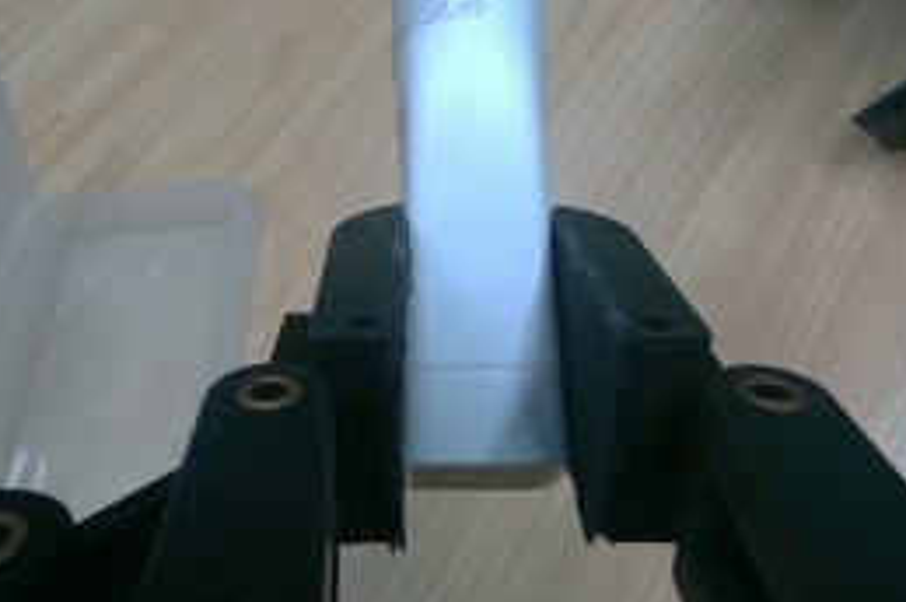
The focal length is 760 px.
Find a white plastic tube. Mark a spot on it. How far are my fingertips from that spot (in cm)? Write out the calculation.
Where the fingertips would meet: at (470, 299), depth: about 11.4 cm
White plastic tube: at (484, 418), depth: about 9.1 cm
Ahead = object depth - fingertip depth = 9.1 - 11.4 = -2.3 cm
Right of the fingertips: about 0.0 cm
Down from the fingertips: about 1.3 cm
Distance = sqrt(ahead^2 + right^2 + down^2) = sqrt((-2.3)^2 + 0.0^2 + 1.3^2) = 2.6 cm
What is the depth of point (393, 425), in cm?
8.0
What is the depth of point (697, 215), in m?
0.224
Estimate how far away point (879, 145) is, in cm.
22.6
